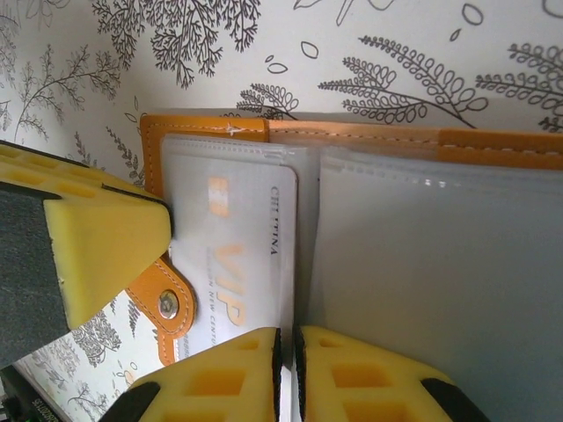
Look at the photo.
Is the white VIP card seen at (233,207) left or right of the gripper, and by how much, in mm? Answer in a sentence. The TCP must translate sideways to align with the white VIP card seen at (233,207), by 15 millimeters left.
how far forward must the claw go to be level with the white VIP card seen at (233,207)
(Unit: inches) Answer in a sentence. The axial distance from the jaws to the white VIP card seen at (233,207) is 0.7 inches.
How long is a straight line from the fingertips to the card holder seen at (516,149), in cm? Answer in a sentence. Measured from the fingertips, the card holder seen at (516,149) is 7.0 centimeters away.
